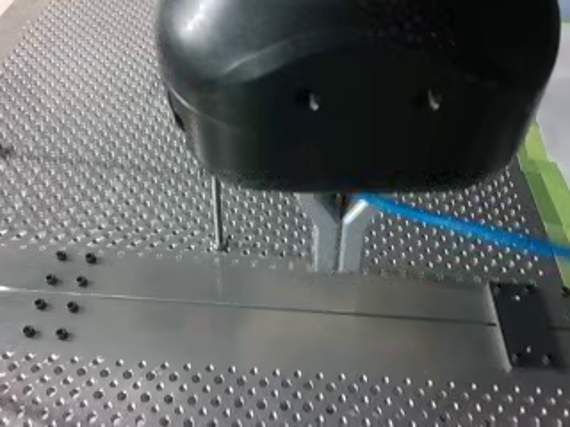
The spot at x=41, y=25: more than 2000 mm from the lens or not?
No.
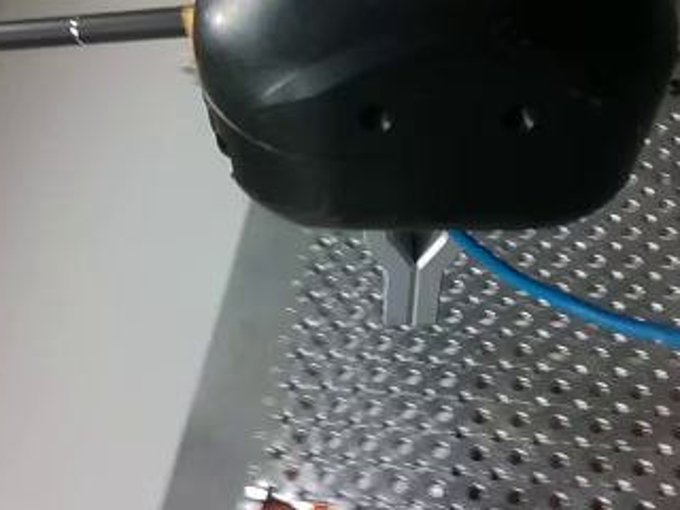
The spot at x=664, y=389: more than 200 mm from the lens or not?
Yes.
